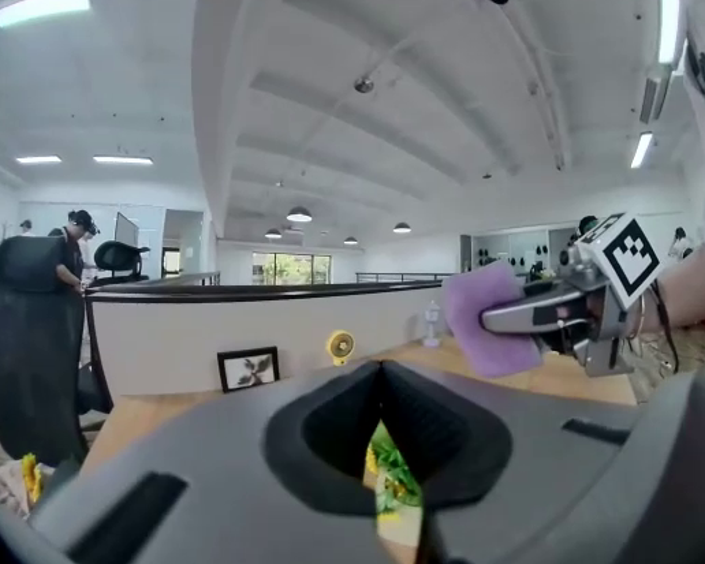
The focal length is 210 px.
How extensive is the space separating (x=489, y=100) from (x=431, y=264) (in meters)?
4.126

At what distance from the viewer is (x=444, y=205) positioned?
5.337 meters

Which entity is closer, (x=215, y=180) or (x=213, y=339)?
(x=213, y=339)

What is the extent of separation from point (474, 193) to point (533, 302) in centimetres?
597.1

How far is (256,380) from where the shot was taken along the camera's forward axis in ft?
1.666

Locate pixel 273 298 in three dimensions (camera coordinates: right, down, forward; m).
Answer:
(-0.216, 0.047, 0.559)

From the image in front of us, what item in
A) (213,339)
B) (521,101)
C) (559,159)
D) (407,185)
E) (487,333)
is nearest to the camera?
(487,333)

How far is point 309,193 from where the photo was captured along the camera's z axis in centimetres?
514.6

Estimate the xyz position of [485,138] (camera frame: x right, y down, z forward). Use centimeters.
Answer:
(238.5, -260.0, 273.4)

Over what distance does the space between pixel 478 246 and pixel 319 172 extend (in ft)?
15.472

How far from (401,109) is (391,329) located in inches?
133.63

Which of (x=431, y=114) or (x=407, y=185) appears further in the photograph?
(x=407, y=185)

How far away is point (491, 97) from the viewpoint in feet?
6.090

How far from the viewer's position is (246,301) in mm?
517

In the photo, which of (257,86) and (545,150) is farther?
(545,150)

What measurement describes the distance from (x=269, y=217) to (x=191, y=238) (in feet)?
7.754

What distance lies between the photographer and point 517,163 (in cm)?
330.1

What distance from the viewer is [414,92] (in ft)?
6.895

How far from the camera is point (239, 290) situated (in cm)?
56.4

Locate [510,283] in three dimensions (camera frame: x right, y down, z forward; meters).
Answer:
(0.177, 0.005, 0.193)

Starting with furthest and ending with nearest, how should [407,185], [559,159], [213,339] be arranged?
1. [407,185]
2. [559,159]
3. [213,339]

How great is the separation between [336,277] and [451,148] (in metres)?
4.236

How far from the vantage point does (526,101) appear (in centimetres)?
166.8
